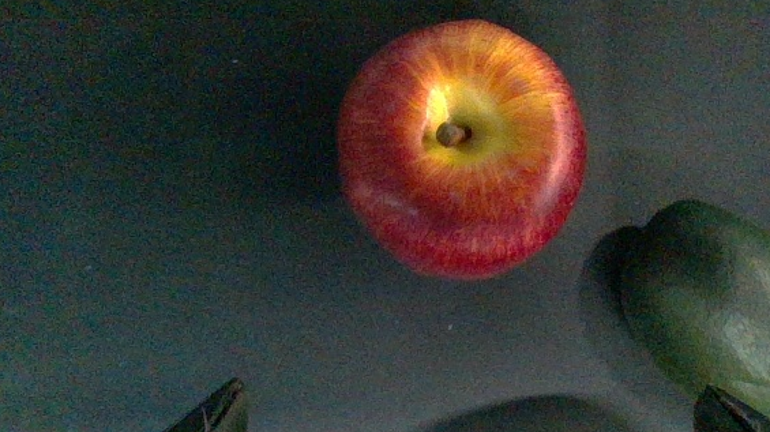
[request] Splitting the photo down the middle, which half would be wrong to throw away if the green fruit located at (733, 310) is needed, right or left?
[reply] right
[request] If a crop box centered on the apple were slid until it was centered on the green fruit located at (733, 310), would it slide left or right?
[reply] right
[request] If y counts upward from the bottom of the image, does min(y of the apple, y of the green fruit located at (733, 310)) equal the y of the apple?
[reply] no
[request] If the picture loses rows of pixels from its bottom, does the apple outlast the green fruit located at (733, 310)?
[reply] yes
